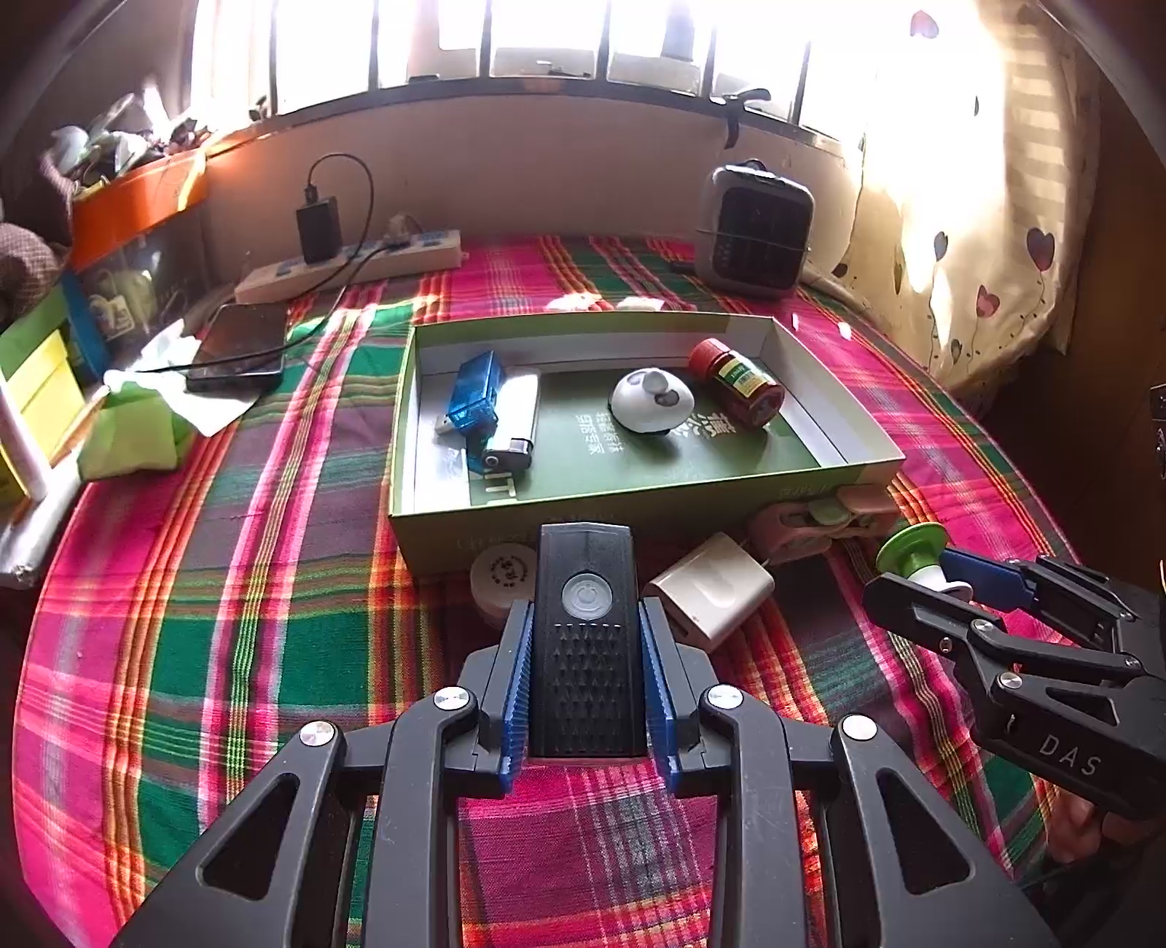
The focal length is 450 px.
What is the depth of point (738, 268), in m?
0.388
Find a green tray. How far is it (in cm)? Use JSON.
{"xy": [837, 445], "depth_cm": 24.1}
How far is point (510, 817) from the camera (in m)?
0.111
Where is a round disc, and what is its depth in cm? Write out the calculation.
Pixel: (502, 575)
Opposite edges: (499, 629), (504, 543)
Span in the image = √((504 - 499)² + (629 - 543)²) = 86 px
Real span ≈ 3.1 cm
Depth = focal length · real span / span in the image = 450 · 3.1 / 86 = 16.2 cm
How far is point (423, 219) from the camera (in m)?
0.464
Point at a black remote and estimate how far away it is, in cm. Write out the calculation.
Pixel: (587, 634)
Opposite edges: (532, 640), (639, 639)
Span in the image = √((639 - 532)² + (640 - 639)²) = 107 px
Real span ≈ 2.6 cm
Depth = focal length · real span / span in the image = 450 · 2.6 / 107 = 10.9 cm
